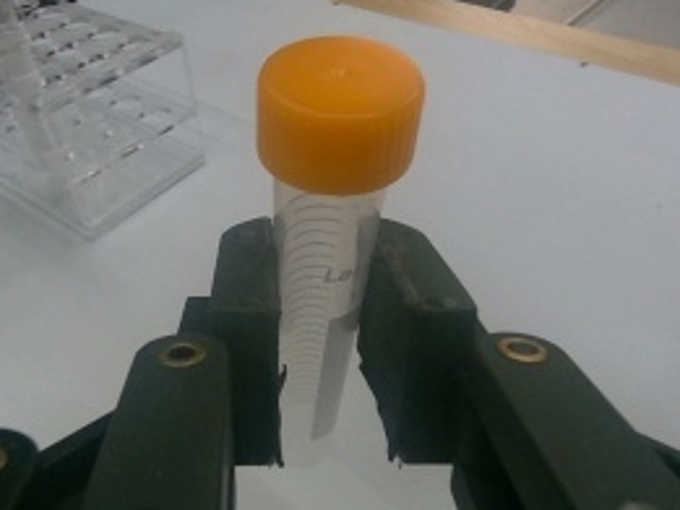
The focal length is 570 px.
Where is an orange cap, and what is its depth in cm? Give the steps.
Pixel: (342, 84)
Edge pixels: (259, 115), (418, 115)
Span in the image = 418 − 259 = 159 px
Actual span ≈ 1.7 cm
Depth = focal length × actual span / span in the image = 570 × 1.7 / 159 = 6.1 cm
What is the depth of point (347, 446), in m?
0.192
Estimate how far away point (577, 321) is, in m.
0.223
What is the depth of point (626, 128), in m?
0.312
